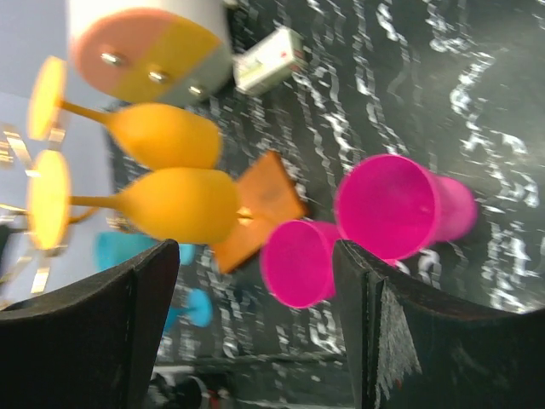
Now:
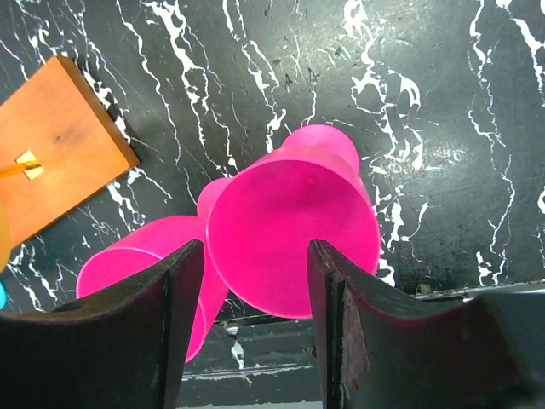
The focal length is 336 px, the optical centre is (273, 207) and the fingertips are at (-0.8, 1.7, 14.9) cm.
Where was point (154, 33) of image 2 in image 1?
[325, 131]
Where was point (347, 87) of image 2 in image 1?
[457, 146]
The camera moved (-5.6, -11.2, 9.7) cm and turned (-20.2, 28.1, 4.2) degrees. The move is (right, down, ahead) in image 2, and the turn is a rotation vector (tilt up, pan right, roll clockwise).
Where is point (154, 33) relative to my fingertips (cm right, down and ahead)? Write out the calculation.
Match in image 1: (325, 131)
Lens distortion: small
Corrected for the turn = (325, 131) rotated by (20.2, -28.1, -4.2) degrees = (135, -20)
Parallax in y = -20 - 33 = -53 px
Pixels from centre = -20 - 207 = -227 px
Depth = (focal length * move down - pixels from centre * move ahead) / parallax = (336 * (-11.2) - (-227) * 9.7) / (-53) = (-3763.2 - (-2201.9)) / (-53) = -1561.3 / (-53) = 29.5 cm
Right of the camera: about -10.5 cm
Down from the camera: about -15.5 cm
Offset = (right, down, depth) - fingertips = (-10.5, -15.5, 29.5) - (-0.8, 1.7, 14.9) = (-9.7, -17.2, 14.6) cm
Between the fingers? no
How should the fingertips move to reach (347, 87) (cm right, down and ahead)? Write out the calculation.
Match in image 1: (457, 146)
Lens distortion: small
Corrected for the turn = (457, 146) rotated by (20.2, -28.1, -4.2) degrees = (277, 17)
Parallax in x = 277 - 347 = -70 px
Pixels from centre = 277 - 273 = 4 px
Depth = (focal length * move right - pixels from centre * move ahead) / parallax = (336 * (-5.6) - 4 * 9.7) / (-70) = (-1881.6 - 38.8) / (-70) = -1920.4 / (-70) = 27.4 cm
Right of the camera = (x - centre x) * depth / focal length = (347 - 273) * 27.4 / 336 = 6.0 cm
Down from the camera = (y - centre y) * depth / focal length = (87 - 207) * 27.4 / 336 = -9.8 cm
Offset = (right, down, depth) - fingertips = (6.0, -9.8, 27.4) - (-0.8, 1.7, 14.9) = (6.8, -11.5, 12.5) cm
Between the fingers? no
